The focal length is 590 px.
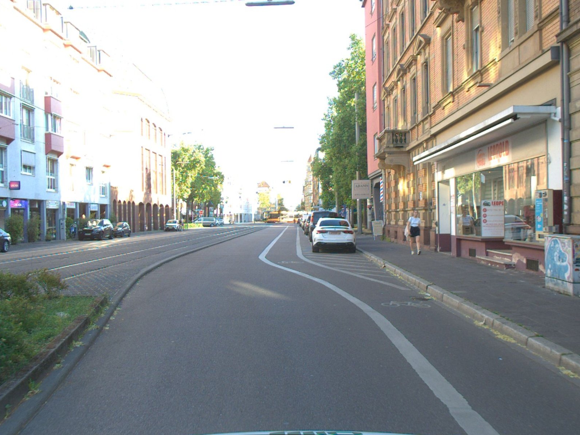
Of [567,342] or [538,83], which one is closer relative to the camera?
[567,342]

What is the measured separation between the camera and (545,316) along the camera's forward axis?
8.55 m

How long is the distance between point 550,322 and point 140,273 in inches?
410

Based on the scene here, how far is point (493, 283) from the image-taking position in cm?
1249

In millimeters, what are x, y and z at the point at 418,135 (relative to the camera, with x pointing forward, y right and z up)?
(25801, 5641, 3451)

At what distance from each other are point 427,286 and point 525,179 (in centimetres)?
610

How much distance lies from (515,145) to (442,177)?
7.16 m

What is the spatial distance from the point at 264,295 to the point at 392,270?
6787mm

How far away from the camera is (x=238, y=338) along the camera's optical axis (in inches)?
299

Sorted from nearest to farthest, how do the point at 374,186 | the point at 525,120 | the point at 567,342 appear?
1. the point at 567,342
2. the point at 525,120
3. the point at 374,186

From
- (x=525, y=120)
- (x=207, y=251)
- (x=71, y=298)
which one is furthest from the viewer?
(x=207, y=251)

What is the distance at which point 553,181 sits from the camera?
12.3 metres

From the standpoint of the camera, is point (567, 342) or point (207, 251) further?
point (207, 251)

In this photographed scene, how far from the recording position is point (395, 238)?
105 feet

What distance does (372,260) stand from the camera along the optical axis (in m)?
21.3

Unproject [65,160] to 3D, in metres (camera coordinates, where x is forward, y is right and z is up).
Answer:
(49.14, -18.94, 4.58)

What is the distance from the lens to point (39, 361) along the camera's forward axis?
5486mm

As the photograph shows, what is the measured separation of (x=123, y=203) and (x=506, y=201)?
54.9 m

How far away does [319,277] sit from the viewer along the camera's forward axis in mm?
15825

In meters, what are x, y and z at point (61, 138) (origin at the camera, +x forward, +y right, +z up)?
(47.08, -18.47, 6.06)

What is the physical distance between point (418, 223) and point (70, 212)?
44.7 meters

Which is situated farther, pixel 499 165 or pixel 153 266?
pixel 153 266

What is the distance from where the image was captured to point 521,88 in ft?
45.7
